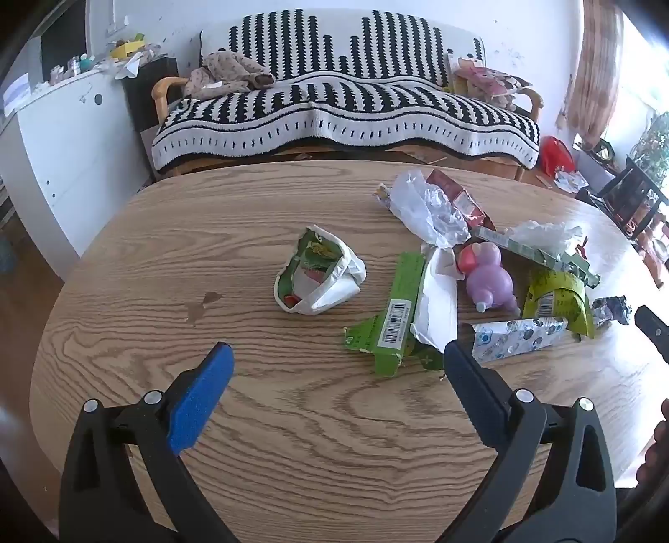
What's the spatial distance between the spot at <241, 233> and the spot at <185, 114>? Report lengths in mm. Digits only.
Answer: 788
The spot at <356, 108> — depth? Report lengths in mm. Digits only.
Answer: 736
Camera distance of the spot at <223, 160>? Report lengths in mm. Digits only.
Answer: 800
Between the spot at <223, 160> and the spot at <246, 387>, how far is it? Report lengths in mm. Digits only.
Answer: 859
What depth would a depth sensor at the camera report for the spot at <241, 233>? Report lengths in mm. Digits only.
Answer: 287
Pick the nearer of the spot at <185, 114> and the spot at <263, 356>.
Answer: spot at <263, 356>
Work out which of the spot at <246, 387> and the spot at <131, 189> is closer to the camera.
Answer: spot at <246, 387>
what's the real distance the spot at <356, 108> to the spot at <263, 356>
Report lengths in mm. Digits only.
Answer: 828
